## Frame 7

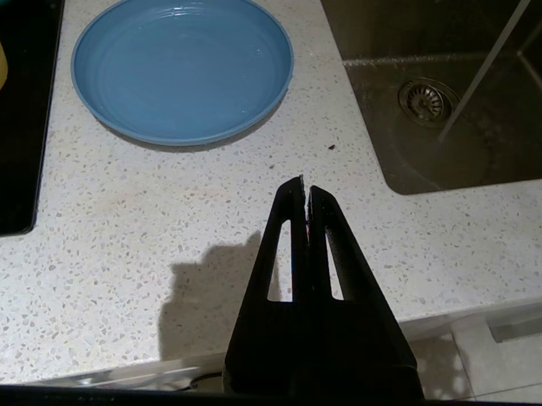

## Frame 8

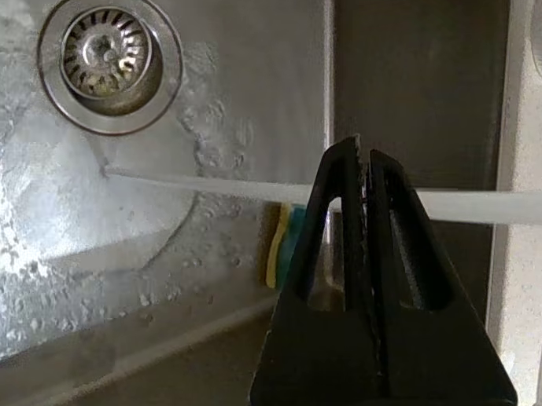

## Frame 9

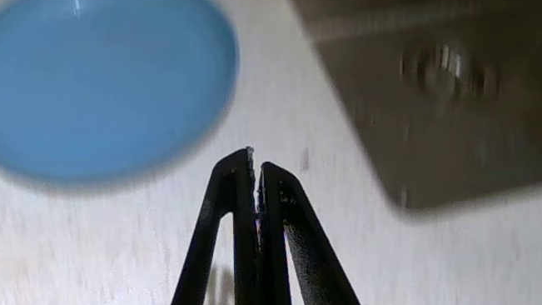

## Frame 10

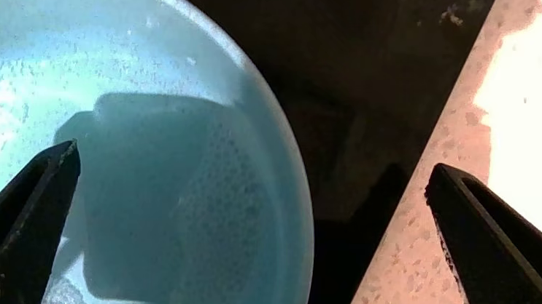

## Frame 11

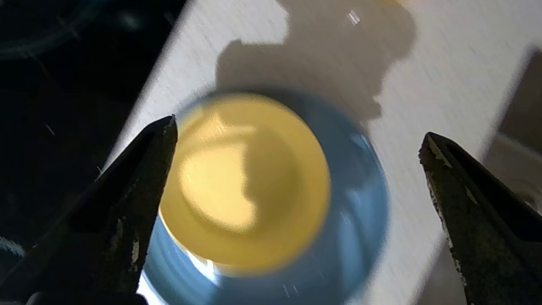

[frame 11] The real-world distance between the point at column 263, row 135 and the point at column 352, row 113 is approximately 8cm.
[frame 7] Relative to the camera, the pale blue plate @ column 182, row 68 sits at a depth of 37cm.
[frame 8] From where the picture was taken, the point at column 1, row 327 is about 42cm away.
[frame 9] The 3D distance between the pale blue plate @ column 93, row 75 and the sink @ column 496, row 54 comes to 57cm.
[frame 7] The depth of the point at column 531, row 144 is 66cm.
